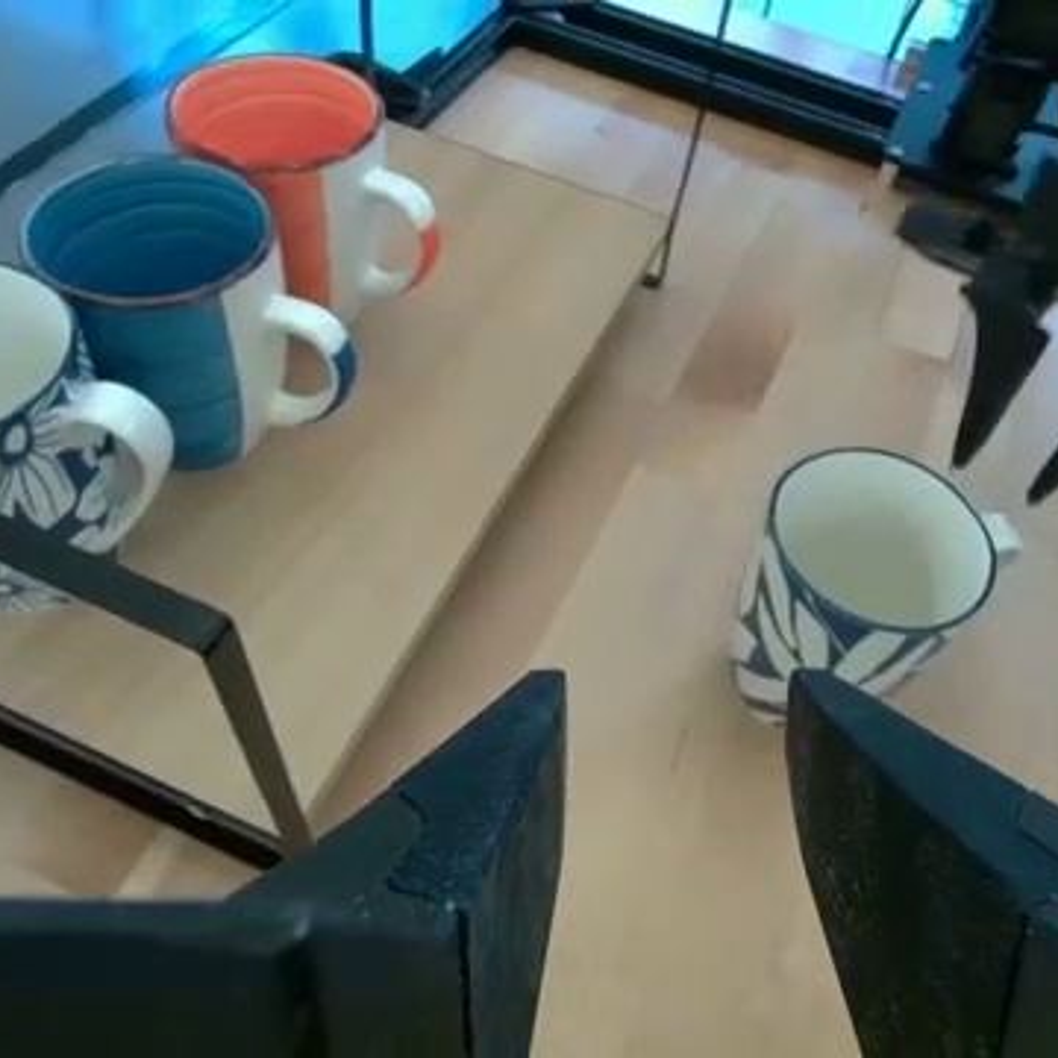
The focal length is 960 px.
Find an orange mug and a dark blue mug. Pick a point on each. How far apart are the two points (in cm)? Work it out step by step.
Orange mug: pixel (271, 116), depth ≈ 41.5 cm
Dark blue mug: pixel (148, 239), depth ≈ 37.8 cm
Offset across the image ≈ 7.6 cm
Depth offset = 41.5 - 37.8 = 3.7 cm
Distance = √(offset across the image² + depth offset²) = √(7.6² + 3.7²) = 8.5 cm
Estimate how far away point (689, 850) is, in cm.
38.1
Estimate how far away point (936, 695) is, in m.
0.44
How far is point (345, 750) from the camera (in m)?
0.34
